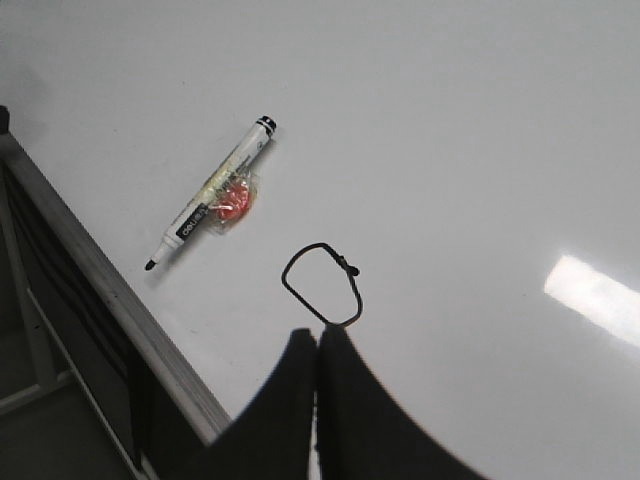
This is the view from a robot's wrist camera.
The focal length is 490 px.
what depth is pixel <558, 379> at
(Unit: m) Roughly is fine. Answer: ~0.26 m
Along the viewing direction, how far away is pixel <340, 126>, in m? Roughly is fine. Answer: ~0.36 m
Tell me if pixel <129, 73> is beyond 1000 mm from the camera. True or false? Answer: false
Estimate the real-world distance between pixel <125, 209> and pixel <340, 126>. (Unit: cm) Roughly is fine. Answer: ~18 cm
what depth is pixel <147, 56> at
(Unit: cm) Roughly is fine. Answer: ~46 cm
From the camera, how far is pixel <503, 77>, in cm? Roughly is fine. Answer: ~34 cm
